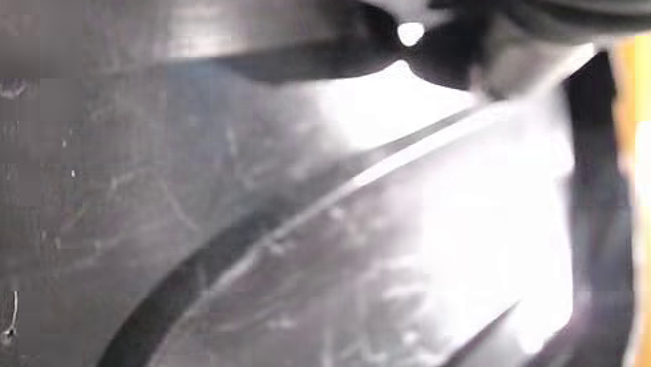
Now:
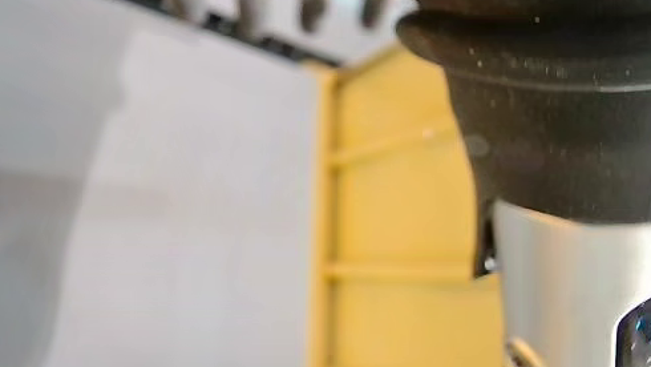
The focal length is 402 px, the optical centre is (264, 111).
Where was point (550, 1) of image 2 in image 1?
on the gripper
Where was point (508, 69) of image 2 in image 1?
on the gripper
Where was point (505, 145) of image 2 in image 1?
on the gripper
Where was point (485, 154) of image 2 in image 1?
on the gripper
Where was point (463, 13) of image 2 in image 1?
on the gripper
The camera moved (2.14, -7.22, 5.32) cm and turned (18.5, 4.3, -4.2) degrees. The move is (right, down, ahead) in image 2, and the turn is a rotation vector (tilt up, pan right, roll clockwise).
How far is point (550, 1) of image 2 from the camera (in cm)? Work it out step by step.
Match in image 1: it moves with the camera, so can't triangulate
Estimated depth ≈ 5.4 cm
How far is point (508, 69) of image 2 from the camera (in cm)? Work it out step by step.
Match in image 1: it moves with the camera, so can't triangulate
Estimated depth ≈ 5.8 cm
